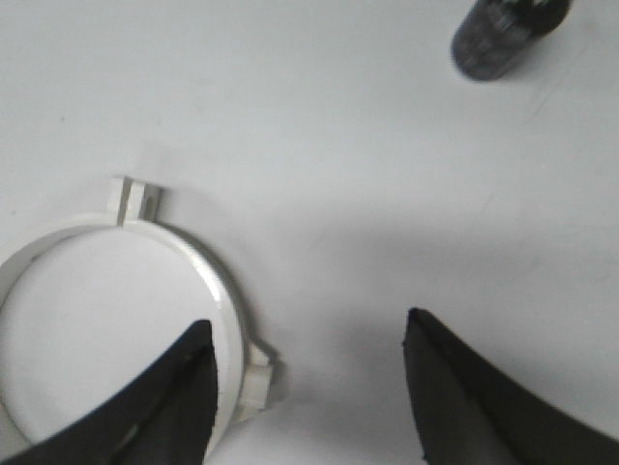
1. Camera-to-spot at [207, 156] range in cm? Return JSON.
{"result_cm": 22.2}
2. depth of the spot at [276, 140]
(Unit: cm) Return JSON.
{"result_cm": 22.3}
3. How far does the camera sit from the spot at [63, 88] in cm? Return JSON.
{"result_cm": 22.4}
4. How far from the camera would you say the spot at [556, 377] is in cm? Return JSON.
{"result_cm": 21.7}
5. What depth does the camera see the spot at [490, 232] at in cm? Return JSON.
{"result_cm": 22.0}
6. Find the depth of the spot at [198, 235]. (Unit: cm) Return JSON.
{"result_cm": 22.0}
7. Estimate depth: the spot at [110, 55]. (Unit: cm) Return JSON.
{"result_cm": 22.5}
